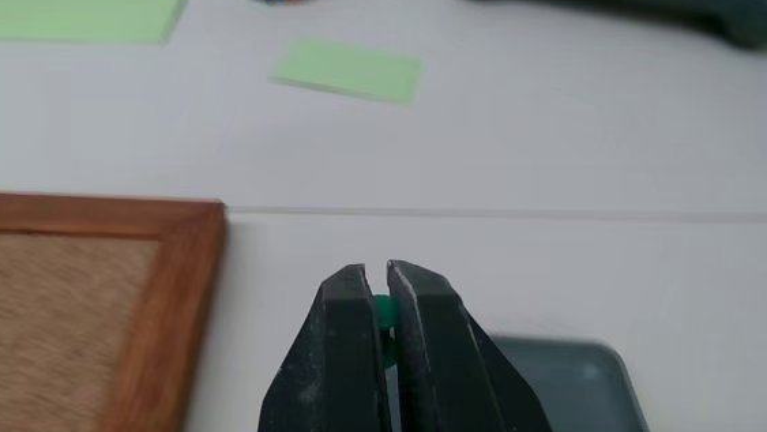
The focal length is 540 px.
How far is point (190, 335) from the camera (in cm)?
15.0
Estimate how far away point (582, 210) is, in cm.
22.5
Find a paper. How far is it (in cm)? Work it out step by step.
Pixel: (319, 64)
Edges: (284, 58), (415, 81)
Apparent size = √((415 − 284)² + (81 − 58)²) = 133 px
Actual size ≈ 7.5 cm
Distance from the camera = focal length × actual size ÷ apparent size = 540 × 7.5 ÷ 133 = 30.5 cm
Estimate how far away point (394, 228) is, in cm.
21.0
